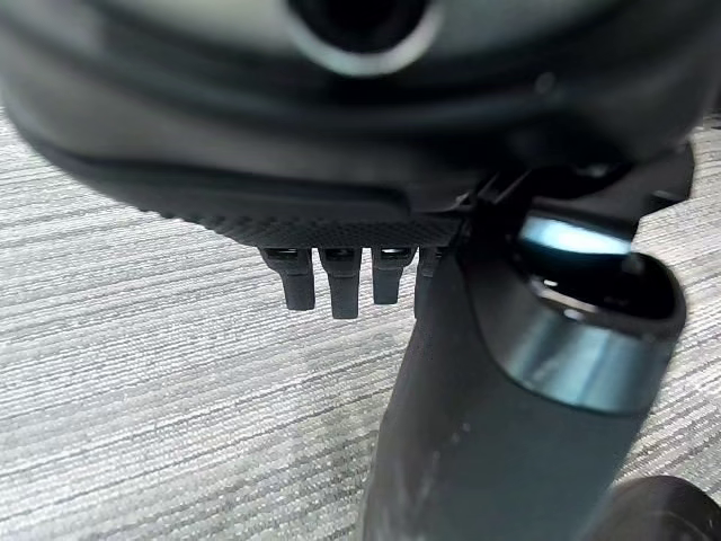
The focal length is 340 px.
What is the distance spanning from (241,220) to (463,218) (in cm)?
4.7

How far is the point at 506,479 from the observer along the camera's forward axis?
0.062m

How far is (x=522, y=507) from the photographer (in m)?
0.064

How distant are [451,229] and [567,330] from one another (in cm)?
3.5

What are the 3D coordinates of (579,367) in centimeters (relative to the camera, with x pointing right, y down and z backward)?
(3.1, 1.2, -5.2)

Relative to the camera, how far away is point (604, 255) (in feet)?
0.198

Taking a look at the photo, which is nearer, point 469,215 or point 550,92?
point 550,92

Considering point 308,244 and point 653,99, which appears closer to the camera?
point 653,99

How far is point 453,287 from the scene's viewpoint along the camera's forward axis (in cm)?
6.6

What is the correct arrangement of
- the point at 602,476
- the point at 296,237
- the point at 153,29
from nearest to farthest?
1. the point at 153,29
2. the point at 602,476
3. the point at 296,237

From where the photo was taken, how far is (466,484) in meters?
0.066

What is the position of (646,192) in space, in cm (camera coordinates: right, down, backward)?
(4.6, -1.6, -5.8)

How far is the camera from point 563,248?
6.0 cm

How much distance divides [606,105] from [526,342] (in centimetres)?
3.6

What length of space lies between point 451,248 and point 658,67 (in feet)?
0.133

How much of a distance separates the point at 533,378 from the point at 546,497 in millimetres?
25

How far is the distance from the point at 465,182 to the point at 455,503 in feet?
0.202

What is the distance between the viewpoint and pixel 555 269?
0.203ft

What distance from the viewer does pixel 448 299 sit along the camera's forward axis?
0.067 m

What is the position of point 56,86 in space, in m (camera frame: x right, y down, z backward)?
(-0.041, -0.026, -0.044)

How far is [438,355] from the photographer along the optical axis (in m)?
0.068

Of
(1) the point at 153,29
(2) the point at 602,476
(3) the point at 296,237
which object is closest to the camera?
(1) the point at 153,29
